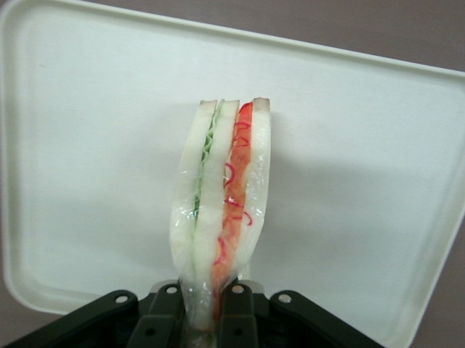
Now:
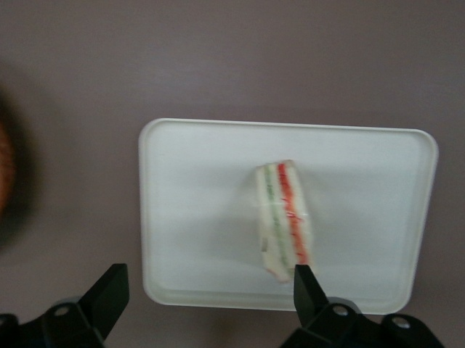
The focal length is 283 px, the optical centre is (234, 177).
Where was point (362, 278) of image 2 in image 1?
[346, 303]
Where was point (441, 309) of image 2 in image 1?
out of view
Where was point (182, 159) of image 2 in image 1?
[77, 79]
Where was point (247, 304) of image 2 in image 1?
hidden
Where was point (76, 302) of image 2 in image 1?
on the gripper
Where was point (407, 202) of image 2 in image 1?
[434, 197]
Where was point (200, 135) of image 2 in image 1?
[110, 40]
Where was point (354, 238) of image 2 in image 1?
[344, 242]
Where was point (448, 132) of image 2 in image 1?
out of view
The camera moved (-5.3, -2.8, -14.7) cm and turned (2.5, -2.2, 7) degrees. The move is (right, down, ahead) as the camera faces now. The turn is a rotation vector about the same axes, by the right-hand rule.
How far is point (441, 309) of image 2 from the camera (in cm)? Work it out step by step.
Same point in image 1: out of view, so can't triangulate
Depth ≈ 41.0 cm
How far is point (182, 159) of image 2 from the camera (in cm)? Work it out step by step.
Same point in image 1: (77, 79)
Lens distortion: small
Corrected for the turn = (77, 79) rotated by (-2.5, 2.2, -7) degrees = (83, 113)
Shift in x = 83 - 182 = -99 px
Pixels from centre = 83 - 234 = -151 px
Depth = (focal length · move right - pixels from centre · move ahead) / shift = (283 · (-5.3) - (-151) · (-14.7)) / (-99) = (-1499.9 - 2219.7) / (-99) = -3719.6 / (-99) = 37.6 cm
